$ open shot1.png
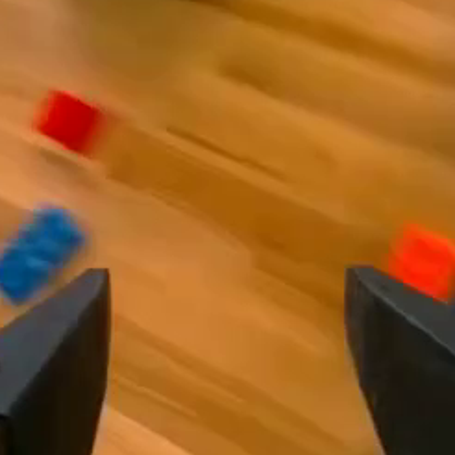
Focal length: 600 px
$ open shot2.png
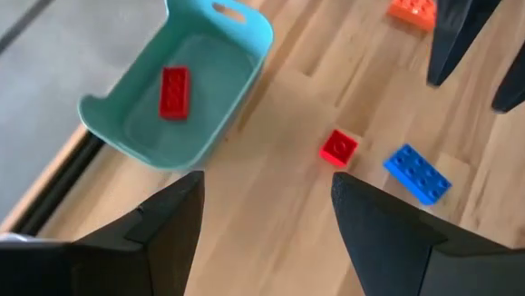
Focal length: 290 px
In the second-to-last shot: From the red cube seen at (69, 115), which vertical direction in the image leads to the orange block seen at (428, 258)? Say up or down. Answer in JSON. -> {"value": "down"}
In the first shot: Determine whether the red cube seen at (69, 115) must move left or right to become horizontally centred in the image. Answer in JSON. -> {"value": "right"}
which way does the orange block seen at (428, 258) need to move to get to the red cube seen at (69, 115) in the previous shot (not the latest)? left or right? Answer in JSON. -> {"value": "left"}
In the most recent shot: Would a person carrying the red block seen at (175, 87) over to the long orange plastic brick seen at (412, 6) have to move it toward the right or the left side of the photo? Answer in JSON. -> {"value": "right"}
